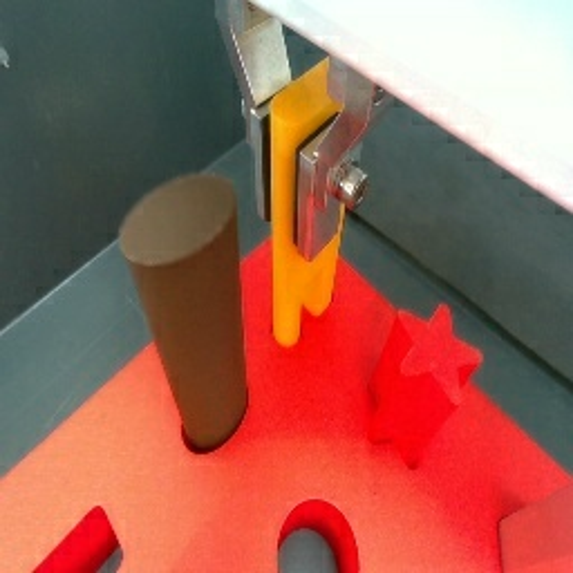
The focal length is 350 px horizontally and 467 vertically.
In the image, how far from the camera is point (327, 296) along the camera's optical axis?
204 mm

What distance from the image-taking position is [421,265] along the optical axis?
28.3cm

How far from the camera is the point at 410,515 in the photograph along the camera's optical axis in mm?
156

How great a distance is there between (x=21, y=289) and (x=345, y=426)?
23.3 centimetres

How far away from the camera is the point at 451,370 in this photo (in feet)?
0.45

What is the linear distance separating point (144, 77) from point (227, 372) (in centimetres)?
21.0

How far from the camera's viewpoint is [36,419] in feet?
0.71

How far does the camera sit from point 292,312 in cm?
18.3

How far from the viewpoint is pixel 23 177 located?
0.23 meters

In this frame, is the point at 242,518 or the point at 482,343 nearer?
the point at 242,518

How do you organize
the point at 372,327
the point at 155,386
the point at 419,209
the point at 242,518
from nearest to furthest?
the point at 242,518 < the point at 155,386 < the point at 372,327 < the point at 419,209

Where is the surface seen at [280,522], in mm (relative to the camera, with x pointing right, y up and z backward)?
(0, -78, -153)

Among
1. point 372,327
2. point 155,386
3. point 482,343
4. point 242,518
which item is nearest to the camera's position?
point 242,518

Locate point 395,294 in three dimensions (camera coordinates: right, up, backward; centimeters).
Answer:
(9.1, -0.5, -27.6)

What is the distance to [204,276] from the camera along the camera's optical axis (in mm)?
103

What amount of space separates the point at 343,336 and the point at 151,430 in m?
0.11

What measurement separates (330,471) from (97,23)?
0.837 feet

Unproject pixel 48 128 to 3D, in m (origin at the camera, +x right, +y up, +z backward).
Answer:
(-0.153, 0.078, -0.229)

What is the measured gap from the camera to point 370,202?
301 mm

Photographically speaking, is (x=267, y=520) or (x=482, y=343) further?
(x=482, y=343)

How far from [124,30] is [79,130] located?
62 millimetres

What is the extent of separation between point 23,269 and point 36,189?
0.04 m

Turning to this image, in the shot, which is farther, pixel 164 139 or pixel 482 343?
pixel 164 139
